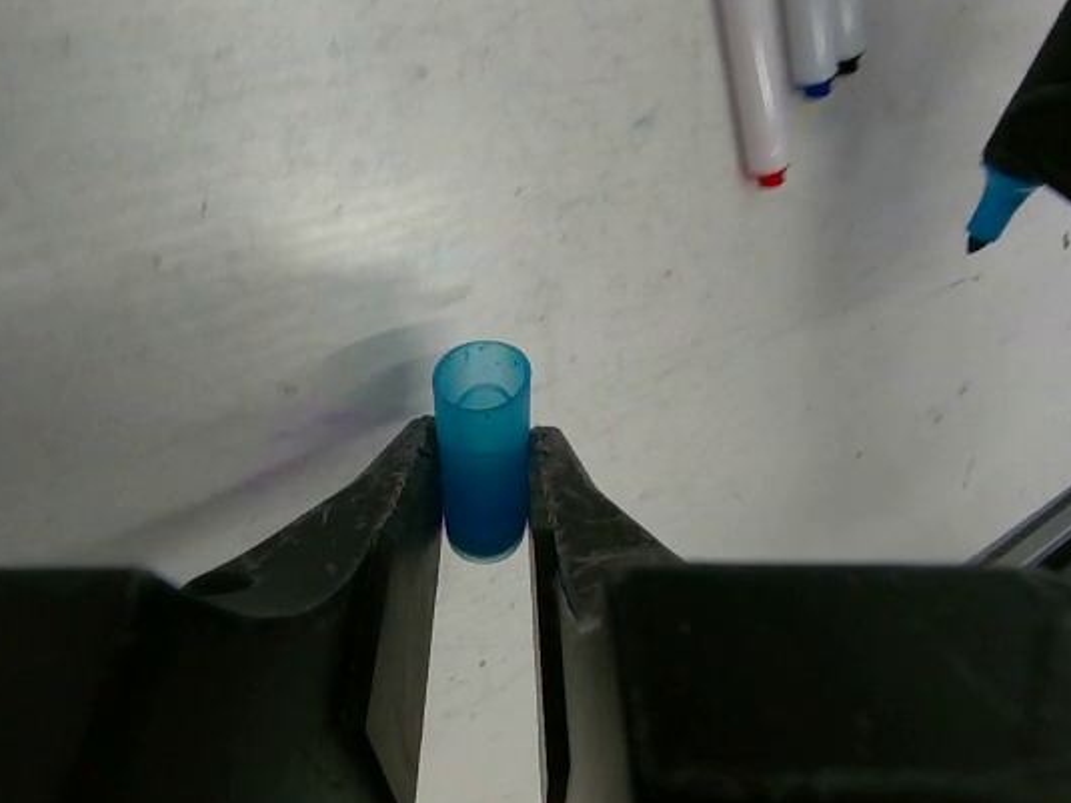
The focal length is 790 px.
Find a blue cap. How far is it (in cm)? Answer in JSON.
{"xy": [479, 377], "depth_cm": 13.8}
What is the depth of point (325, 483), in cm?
16.2
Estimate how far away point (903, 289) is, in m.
0.256
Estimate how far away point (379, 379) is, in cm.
16.0
